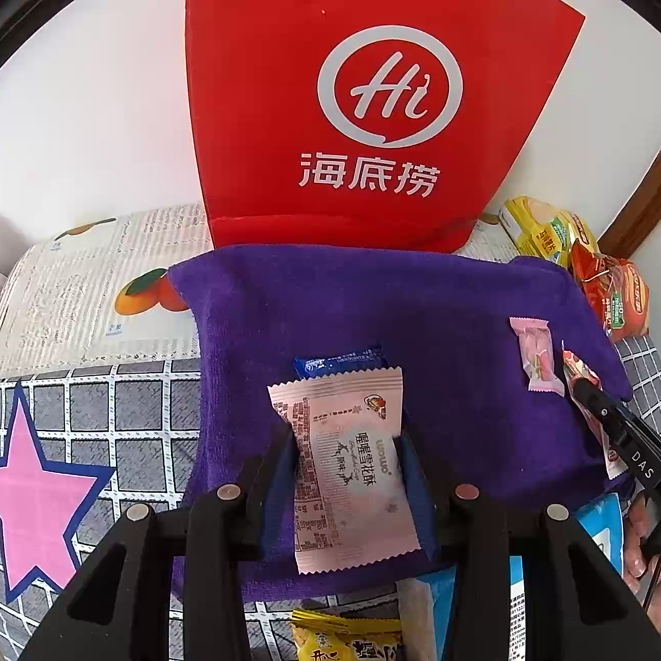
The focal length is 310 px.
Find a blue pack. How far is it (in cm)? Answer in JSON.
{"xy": [370, 359], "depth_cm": 19.6}
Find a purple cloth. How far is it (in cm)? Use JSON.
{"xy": [265, 306], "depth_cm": 20.0}
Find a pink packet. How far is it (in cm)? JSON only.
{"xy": [534, 331], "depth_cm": 23.5}
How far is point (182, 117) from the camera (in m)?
0.192
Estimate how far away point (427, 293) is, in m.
0.237
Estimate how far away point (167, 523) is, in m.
0.066
